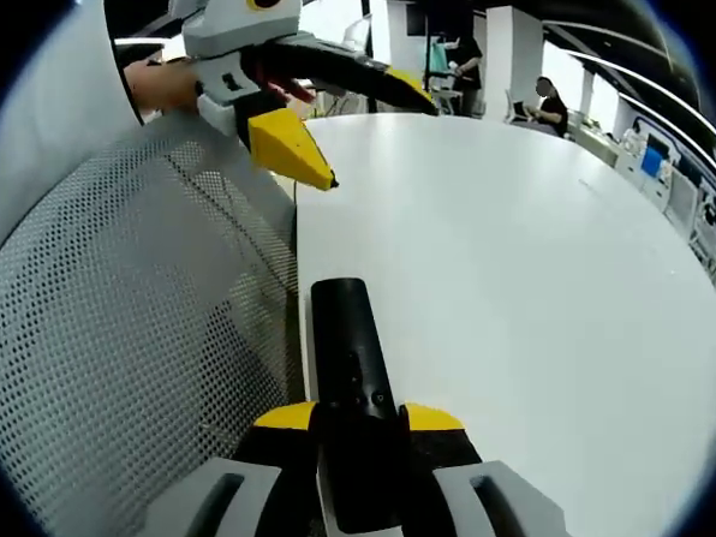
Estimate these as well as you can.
Input: Find the distance between the spot at pixel 395,184 and the slim black remote control @ 346,358. Use a full sentence.
Output: The straight-line distance between the spot at pixel 395,184 and the slim black remote control @ 346,358 is 242 mm.
Input: I need the actual distance from the spot at pixel 455,234 to the white table @ 511,274, not the on-screen one. Use a full sentence.
Output: The real-world distance between the spot at pixel 455,234 and the white table @ 511,274 is approximately 65 mm.
Input: How distant is the spot at pixel 212,88 from the spot at pixel 431,93? Use a full sentence.
Output: In the real scene, the spot at pixel 431,93 and the spot at pixel 212,88 are separated by 2222 mm, point to point.
Input: I'd like the distance from the camera to the white table @ 511,274. Use a full sentence.
Output: As far as I can tell, the white table @ 511,274 is 189 mm from the camera.
Input: Identify whichever of the spot at pixel 385,332 and the slim black remote control @ 346,358 lies farther from the camera. Use a full sentence.
Output: Given the spot at pixel 385,332 and the slim black remote control @ 346,358, the farther one from the lens is the spot at pixel 385,332.
Input: How far is the spot at pixel 508,284 from where the picture was taken? Use a full sentence.
Output: The depth at the spot at pixel 508,284 is 182 mm.
